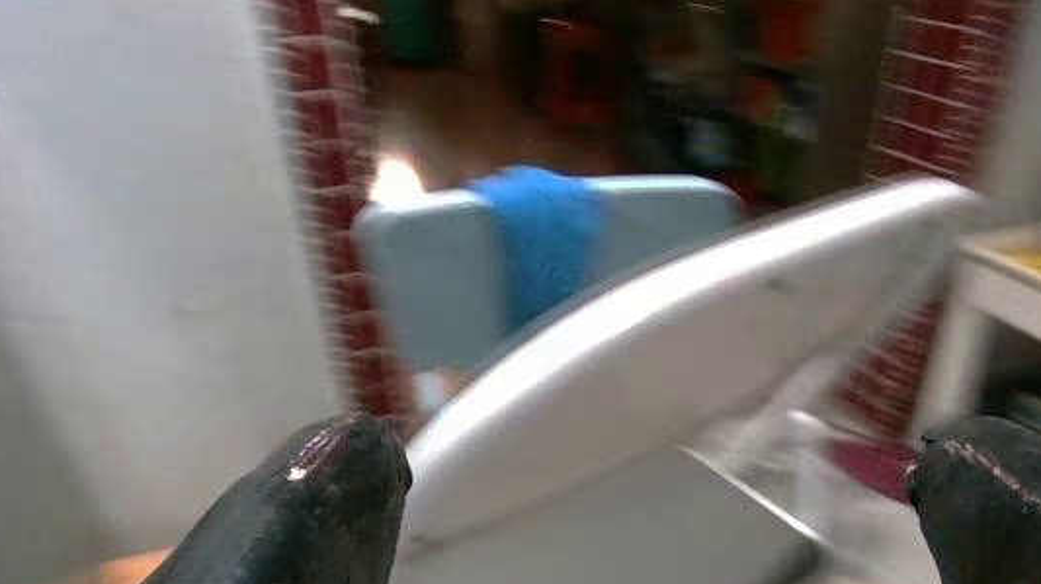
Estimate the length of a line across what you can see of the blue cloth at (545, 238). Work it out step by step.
Physical size ≈ 10.2 cm
Edge pixels: (504, 250), (602, 224)
Size in pixels = √((602 - 504)² + (250 - 224)²) = 101 px
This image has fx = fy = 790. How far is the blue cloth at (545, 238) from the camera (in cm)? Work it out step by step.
Depth = focal length × physical size / size in pixels = 790 × 10.2 / 101 = 79.8 cm
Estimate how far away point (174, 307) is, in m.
0.893
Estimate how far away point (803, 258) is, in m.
0.377
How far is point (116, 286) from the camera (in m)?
0.861
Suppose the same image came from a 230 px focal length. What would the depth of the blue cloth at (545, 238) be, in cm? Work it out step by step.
Depth = focal length × physical size / size in pixels = 230 × 10.2 / 101 = 23.2 cm
